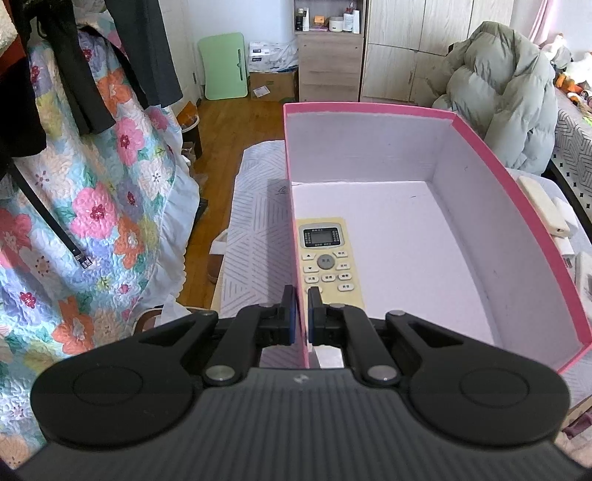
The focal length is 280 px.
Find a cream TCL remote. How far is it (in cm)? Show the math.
Location: (325, 254)
Edge pixels: (298, 268), (353, 260)
Size in pixels = √((353 - 298)² + (268 - 260)²) = 56 px
Real size ≈ 5.1 cm
Depth = focal length × real size / size in pixels = 280 × 5.1 / 56 = 25.5 cm
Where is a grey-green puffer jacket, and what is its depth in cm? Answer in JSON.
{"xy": [494, 79], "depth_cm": 68.4}
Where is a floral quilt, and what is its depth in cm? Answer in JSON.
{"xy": [106, 186], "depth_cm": 61.1}
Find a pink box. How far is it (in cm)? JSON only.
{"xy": [451, 246], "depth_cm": 27.9}
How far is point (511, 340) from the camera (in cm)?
18.9
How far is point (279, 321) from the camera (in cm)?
9.7
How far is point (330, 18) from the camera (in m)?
1.467
